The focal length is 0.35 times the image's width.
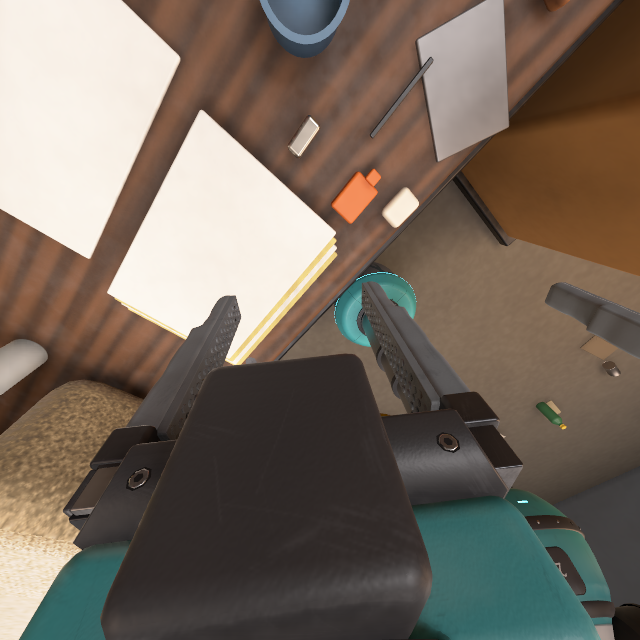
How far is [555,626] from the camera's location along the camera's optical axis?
0.033 metres

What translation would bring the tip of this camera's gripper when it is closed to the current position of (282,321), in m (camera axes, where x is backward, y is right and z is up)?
(-0.399, -0.071, -0.016)

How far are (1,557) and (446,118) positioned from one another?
0.981 m

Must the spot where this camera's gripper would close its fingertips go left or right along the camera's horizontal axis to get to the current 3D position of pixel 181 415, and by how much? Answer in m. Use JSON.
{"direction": "left", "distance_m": 0.034}

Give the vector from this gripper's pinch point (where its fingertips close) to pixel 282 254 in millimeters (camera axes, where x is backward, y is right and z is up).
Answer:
(-292, -55, 106)

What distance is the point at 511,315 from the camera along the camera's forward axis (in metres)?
1.617

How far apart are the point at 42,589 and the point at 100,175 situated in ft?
2.471

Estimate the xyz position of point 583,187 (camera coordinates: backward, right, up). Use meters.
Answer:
(-0.687, 0.715, 0.360)

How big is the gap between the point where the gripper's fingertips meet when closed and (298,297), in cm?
36.8

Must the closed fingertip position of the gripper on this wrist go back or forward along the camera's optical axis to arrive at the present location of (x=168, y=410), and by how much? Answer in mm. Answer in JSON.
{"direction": "back", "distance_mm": 84}

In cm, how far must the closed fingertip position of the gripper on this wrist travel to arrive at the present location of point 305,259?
31.6

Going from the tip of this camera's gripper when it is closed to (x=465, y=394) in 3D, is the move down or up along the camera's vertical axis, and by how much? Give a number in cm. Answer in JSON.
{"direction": "down", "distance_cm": 3.6}

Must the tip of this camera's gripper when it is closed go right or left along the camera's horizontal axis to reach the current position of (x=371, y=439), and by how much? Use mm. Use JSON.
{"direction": "right", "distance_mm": 20}

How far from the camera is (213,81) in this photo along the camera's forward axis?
1.182 feet

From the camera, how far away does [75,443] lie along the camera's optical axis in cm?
46.8

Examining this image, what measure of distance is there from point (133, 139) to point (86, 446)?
1.774 feet

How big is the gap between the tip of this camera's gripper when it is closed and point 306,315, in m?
0.397

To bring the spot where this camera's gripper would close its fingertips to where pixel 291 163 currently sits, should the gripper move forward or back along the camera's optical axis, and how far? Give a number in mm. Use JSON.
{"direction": "forward", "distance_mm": 250}

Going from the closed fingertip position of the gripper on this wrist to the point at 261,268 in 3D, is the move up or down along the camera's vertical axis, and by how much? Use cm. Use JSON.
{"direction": "up", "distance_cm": 8.2}

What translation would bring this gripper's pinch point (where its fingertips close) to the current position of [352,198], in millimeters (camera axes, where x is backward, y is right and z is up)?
(-264, 68, 194)
